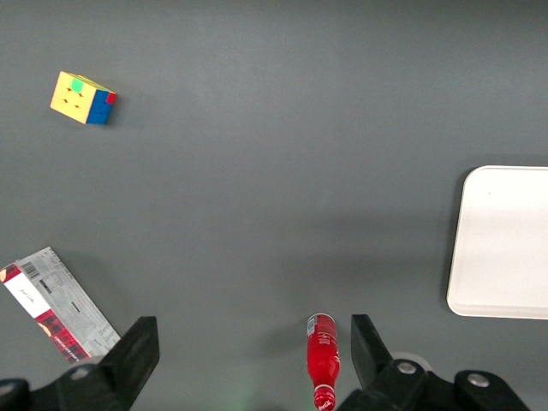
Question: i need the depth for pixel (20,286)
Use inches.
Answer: Around 21.1 inches.

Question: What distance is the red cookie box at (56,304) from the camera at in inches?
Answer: I'd estimate 22.0 inches.

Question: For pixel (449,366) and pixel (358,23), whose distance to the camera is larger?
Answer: Pixel (449,366) is deeper.

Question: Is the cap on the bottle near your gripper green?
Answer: No, the bottle's cap is red.

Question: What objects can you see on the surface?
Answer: A puzzle cube, a box, a bottle and a tray.

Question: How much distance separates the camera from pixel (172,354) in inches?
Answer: Roughly 25.6 inches from the viewpoint.

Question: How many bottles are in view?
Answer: There is one bottle in view.

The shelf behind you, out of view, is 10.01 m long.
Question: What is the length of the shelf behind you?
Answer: The shelf behind you is 10.01 m long.

